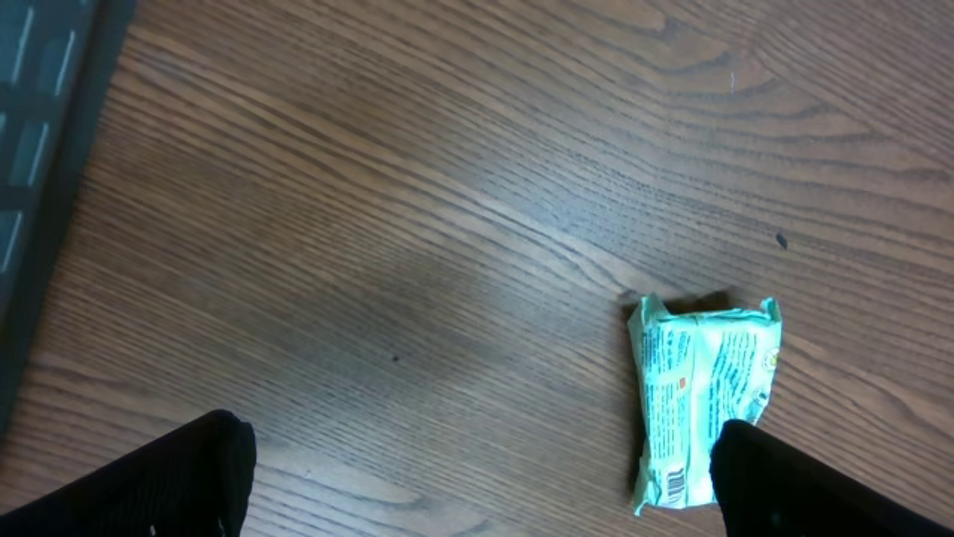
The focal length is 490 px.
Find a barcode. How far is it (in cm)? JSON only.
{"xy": [677, 476], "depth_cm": 25.1}
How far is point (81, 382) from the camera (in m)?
0.242
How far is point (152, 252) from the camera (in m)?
0.238
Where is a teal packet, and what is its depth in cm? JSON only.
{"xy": [707, 352], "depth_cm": 23.8}
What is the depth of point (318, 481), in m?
0.259
